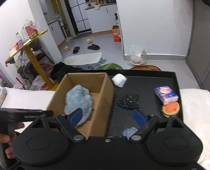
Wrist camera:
(1) Farther one, the burger toy seen at (170, 108) or the white soft ball seen at (119, 81)?
Solution: white soft ball
(2) How about the white soft ball seen at (119, 81), does it exceed 9.6 cm across?
Solution: nope
(3) Checking: how far is the open cardboard box seen at (107, 94) from my camera right now (centimetres)? Digits only.
Solution: 26
(4) Is the black patterned cloth seen at (128, 101) more than 17 cm wide, edge to edge?
Solution: nope
(5) Please give distance of the tissue pack seen at (167, 94) from the open cardboard box seen at (107, 94). Give it in centimetres. Digits only.
Solution: 17
(6) Tell me how far into the scene the black tray seen at (144, 83) sits, measured from the camera. Give it in centimetres. Digits only.
Solution: 33
